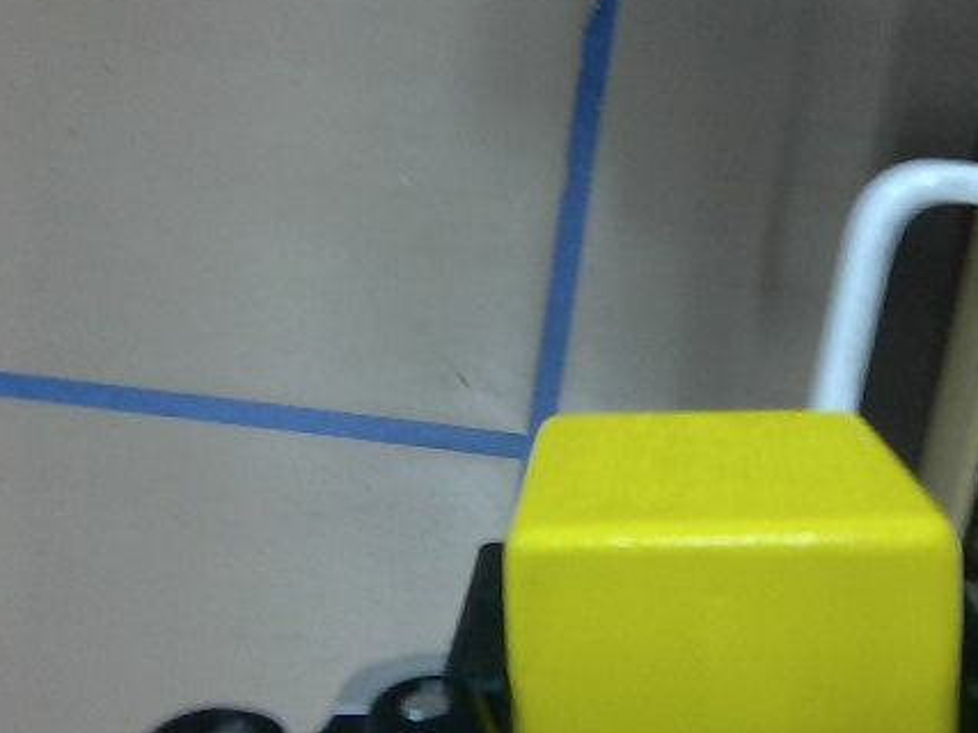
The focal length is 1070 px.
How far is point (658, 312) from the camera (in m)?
0.390
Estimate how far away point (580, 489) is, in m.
0.130
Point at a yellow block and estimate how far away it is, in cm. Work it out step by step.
Position in the image: (734, 580)
Edge pixels: (507, 610), (958, 610)
Size in the image = 958 − 507 = 451 px
Real size ≈ 5.0 cm
Depth = focal length × real size ÷ size in the image = 1070 × 5.0 ÷ 451 = 11.9 cm
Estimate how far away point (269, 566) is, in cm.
41.2
